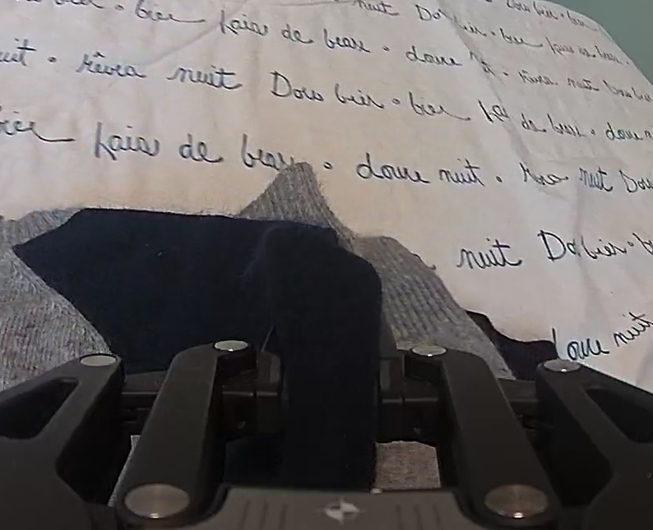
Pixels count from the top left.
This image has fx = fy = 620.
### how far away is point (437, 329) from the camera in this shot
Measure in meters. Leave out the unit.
0.291

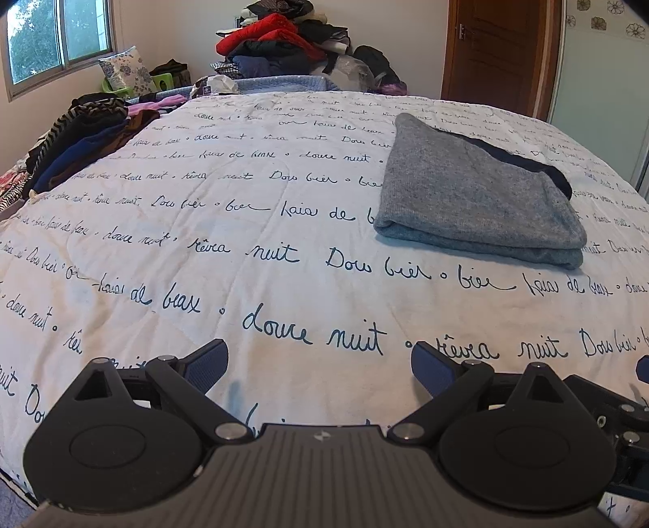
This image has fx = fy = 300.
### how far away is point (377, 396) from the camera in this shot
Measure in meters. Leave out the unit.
0.147

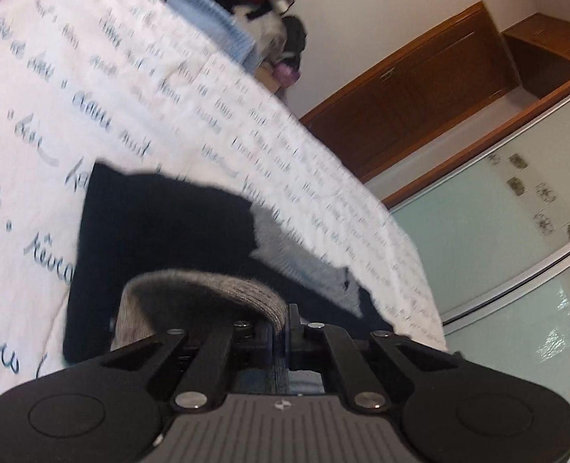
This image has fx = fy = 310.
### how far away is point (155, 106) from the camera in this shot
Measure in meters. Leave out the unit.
0.271

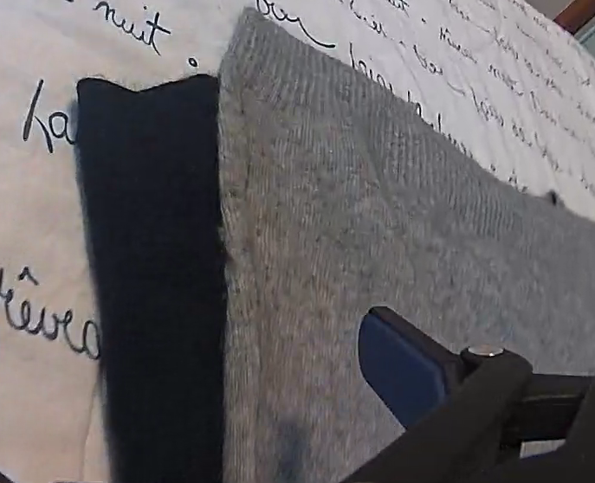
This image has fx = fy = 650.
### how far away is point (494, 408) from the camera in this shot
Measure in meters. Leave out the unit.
0.085

